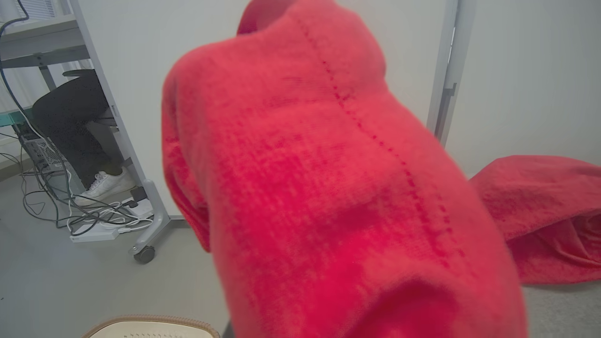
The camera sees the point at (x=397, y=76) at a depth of 25.0 in.
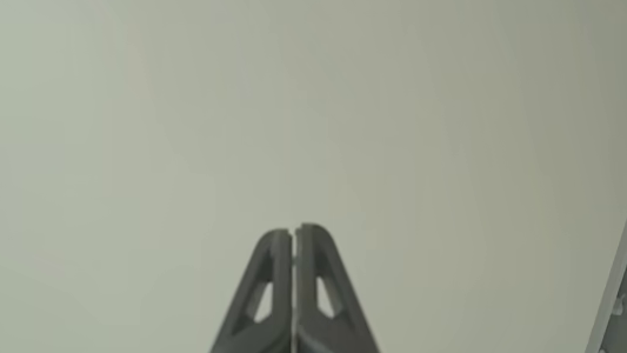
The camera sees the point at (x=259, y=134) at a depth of 21.7 in.
